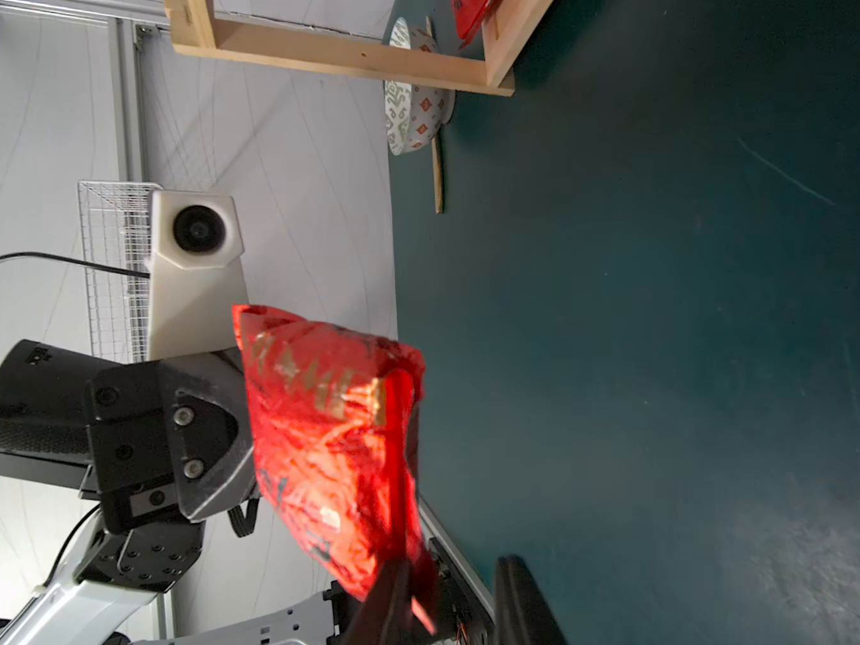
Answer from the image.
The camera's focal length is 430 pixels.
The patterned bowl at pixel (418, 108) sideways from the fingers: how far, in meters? Left 0.025m
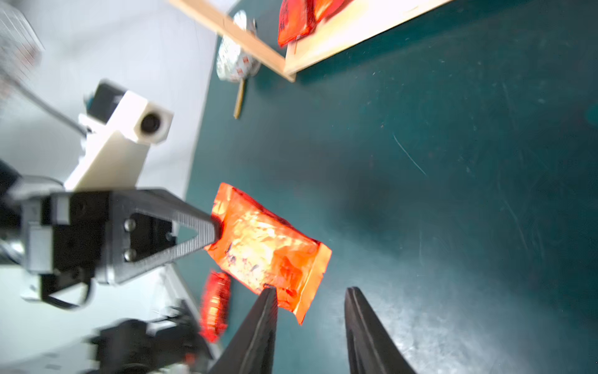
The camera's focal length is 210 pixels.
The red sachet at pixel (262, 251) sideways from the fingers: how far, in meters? Left 0.030m
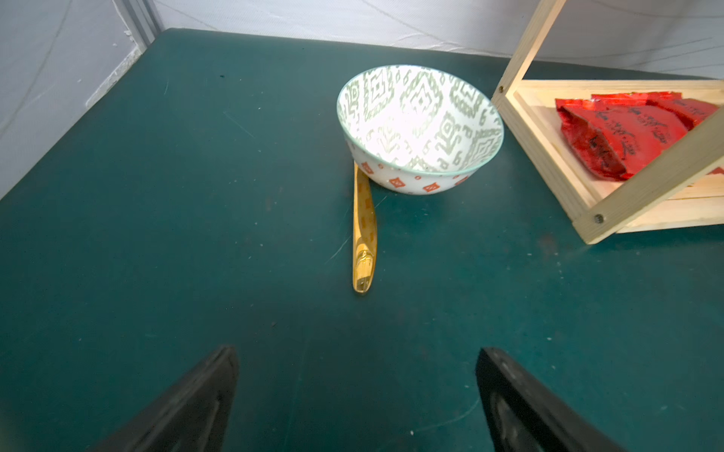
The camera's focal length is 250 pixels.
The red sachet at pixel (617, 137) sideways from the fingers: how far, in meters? Right 0.225m
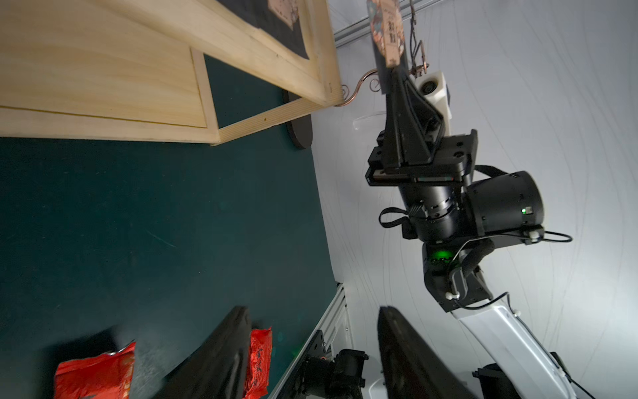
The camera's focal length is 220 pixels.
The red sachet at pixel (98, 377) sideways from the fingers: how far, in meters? Left 0.189m
